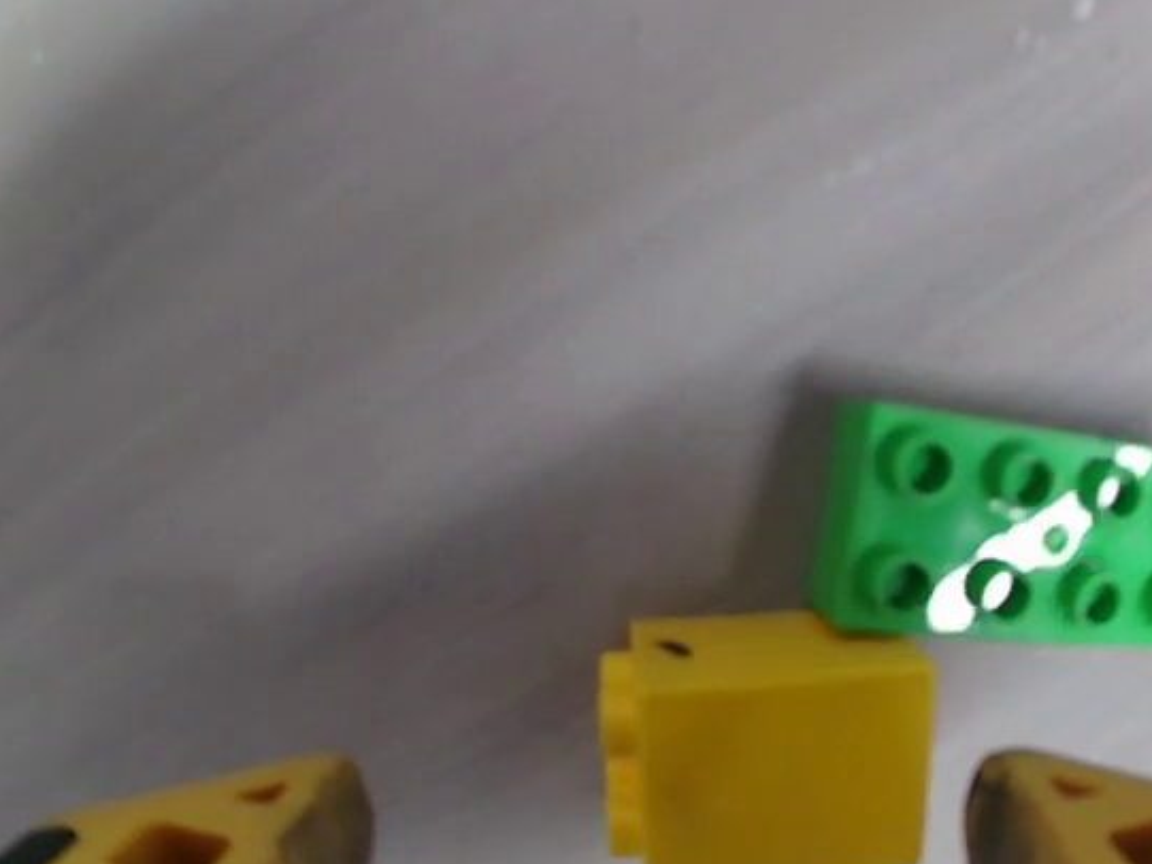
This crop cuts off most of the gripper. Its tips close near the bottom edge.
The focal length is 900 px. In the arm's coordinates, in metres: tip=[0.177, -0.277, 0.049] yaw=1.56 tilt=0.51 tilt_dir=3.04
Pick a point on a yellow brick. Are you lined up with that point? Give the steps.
Yellow brick: at (780, 748)
Going straight down, the gripper lands at: (660, 768)
Gap right in the image ~ 0.015 m
Gap up in the image ~ 0.002 m
Image right, in the arm's axes = (cos(yaw), sin(yaw)) = (cos(1.56), sin(1.56)) = (0.011, 1.000)
Image up, in the arm's axes = (-sin(yaw), cos(yaw)) = (-1.000, 0.011)
Move = gap right * image right + gap up * image up = 0.015 * (0.011, 1.000) + 0.002 * (-1.000, 0.011) = (-0.002, 0.015) m
Goal = tip + move = (0.177, -0.277) + (-0.002, 0.015) = (0.175, -0.262) m
Length of the move = sqrt((-0.002)**2 + 0.015**2) = 0.015 m
Lined up (within 0.02 m)? 0.015 < 0.02, so yes
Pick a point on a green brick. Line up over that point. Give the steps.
Green brick: at (1014, 524)
Going straight down, the gripper lands at: (660, 768)
Gap right in the image ~ 0.050 m
Gap up in the image ~ 0.028 m
Image right, in the arm's axes = (cos(yaw), sin(yaw)) = (cos(1.56), sin(1.56)) = (0.011, 1.000)
Image up, in the arm's axes = (-sin(yaw), cos(yaw)) = (-1.000, 0.011)
Move = gap right * image right + gap up * image up = 0.050 * (0.011, 1.000) + 0.028 * (-1.000, 0.011) = (-0.027, 0.050) m
Goal = tip + move = (0.177, -0.277) + (-0.027, 0.050) = (0.150, -0.227) m
Length of the move = sqrt((-0.027)**2 + 0.050**2) = 0.057 m
Lined up already (within 0.02 m)? 0.057 >= 0.02, so no
